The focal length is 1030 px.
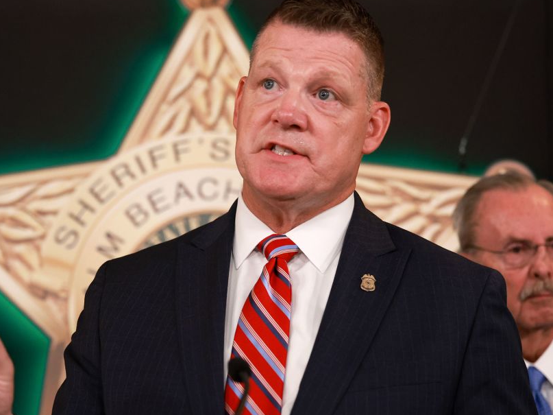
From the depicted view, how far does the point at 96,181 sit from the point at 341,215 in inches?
73.6

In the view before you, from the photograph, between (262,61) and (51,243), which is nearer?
(262,61)

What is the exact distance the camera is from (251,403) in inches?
69.2

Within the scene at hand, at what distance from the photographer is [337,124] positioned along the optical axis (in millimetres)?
1942

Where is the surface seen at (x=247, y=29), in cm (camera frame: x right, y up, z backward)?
(-11, 65, -374)

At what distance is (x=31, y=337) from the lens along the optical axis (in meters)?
3.64

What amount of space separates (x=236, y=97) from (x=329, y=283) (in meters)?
0.45

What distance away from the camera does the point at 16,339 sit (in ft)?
11.9

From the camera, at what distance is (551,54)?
3760 millimetres

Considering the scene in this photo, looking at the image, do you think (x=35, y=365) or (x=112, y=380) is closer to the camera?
(x=112, y=380)

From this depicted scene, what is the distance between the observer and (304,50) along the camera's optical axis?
1.94 metres

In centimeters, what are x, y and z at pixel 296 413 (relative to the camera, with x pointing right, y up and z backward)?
(3, -34, -169)

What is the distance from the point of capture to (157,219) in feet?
12.1

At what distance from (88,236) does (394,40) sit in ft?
4.30

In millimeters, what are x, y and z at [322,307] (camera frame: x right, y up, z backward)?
(84, -182, -1870)

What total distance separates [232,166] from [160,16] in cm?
61

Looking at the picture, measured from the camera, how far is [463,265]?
1.91 meters

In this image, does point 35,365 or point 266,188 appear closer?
point 266,188

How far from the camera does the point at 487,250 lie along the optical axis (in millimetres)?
3226

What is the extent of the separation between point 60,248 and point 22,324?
301 mm

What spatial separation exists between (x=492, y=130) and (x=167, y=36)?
4.03ft
